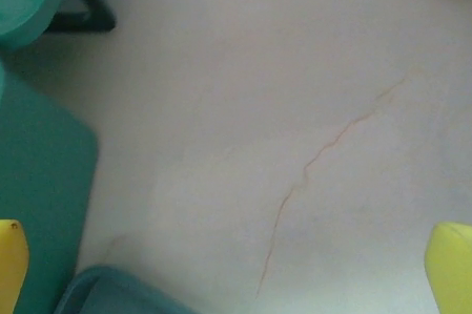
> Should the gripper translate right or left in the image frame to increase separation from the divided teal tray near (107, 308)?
right
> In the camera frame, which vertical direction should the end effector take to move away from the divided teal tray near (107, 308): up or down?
up
